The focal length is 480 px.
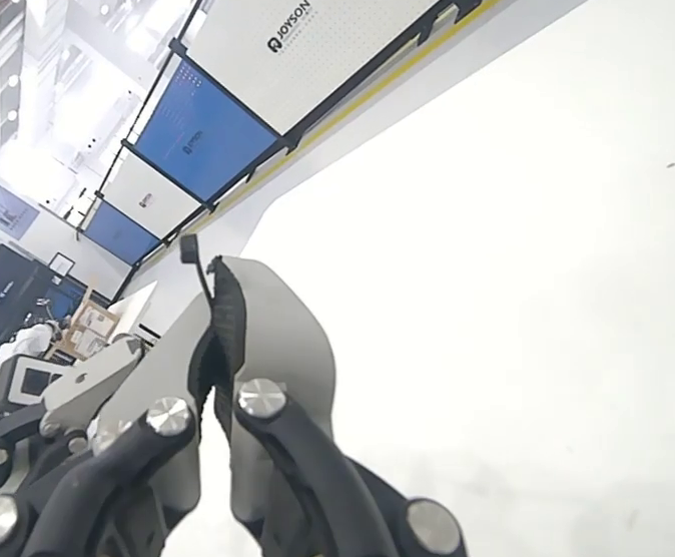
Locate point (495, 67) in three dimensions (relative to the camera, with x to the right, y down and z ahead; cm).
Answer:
(13.7, -19.3, 47.7)

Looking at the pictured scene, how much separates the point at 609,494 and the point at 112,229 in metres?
5.381

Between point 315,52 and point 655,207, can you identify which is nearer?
point 655,207

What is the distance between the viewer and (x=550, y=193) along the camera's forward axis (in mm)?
328

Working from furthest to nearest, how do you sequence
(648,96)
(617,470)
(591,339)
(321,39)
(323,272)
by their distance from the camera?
(321,39) > (323,272) > (648,96) > (591,339) > (617,470)

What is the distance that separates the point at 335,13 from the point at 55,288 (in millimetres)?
3505

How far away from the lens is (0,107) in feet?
17.268

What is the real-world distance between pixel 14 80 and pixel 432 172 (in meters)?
7.158

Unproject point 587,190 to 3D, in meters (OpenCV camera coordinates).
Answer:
(0.138, -0.049, 0.308)

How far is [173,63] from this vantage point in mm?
2960

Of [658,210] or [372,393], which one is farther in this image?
[372,393]

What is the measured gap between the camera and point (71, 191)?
556.8cm

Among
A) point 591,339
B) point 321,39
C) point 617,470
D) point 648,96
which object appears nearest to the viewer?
point 617,470

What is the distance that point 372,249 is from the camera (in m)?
0.444

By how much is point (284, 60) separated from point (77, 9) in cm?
448.9

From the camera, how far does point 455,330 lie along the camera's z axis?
1.031 feet

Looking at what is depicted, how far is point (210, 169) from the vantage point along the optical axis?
3741 millimetres

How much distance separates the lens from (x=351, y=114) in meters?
2.643

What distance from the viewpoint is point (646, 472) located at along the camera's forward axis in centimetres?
20.3

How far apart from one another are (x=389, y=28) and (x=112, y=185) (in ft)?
9.738

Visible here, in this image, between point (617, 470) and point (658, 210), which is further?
point (658, 210)

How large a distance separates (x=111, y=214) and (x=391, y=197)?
4823 mm

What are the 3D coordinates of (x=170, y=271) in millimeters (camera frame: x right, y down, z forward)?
(-1522, -65, 3974)
